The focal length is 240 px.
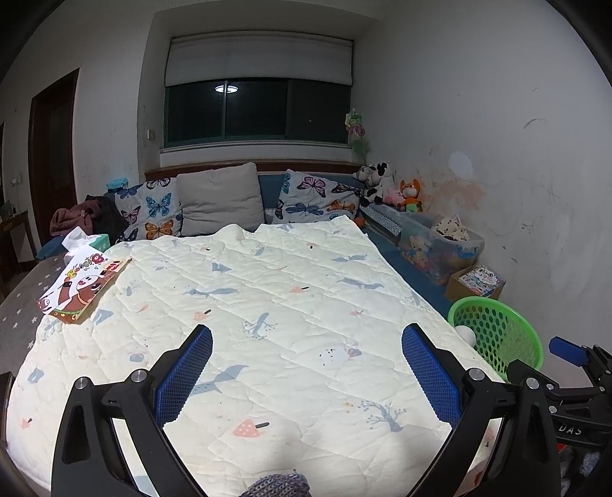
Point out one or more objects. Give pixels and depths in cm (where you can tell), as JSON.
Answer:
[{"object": "colourful printed flat package", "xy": [82, 285]}, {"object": "cream quilt", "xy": [268, 306], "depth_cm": 38.6}, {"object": "clear storage bin", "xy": [440, 245]}, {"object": "tissue box", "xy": [98, 241]}, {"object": "cardboard box", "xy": [478, 283], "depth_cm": 87.4}, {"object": "grey pillow", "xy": [220, 199], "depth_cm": 151.1}]

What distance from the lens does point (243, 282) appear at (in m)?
0.446

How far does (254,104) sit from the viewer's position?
6.819ft

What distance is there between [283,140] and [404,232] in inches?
66.05

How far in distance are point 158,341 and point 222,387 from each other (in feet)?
0.439

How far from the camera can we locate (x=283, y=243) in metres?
0.613

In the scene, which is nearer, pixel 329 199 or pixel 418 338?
pixel 418 338

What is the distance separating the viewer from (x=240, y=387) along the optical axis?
24.2 cm

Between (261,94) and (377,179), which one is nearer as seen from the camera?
(377,179)

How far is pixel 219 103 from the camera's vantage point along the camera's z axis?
1.982 m

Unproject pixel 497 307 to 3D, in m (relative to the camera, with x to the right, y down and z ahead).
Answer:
(0.491, 0.121, 0.445)

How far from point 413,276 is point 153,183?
1798 millimetres

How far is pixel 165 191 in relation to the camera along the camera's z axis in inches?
56.57

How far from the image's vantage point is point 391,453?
166mm

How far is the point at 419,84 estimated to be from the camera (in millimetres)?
1160

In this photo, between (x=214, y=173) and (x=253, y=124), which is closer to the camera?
(x=214, y=173)

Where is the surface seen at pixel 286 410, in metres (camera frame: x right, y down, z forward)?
(-0.020, 0.165, 0.221)

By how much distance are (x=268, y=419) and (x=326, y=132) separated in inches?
106.13
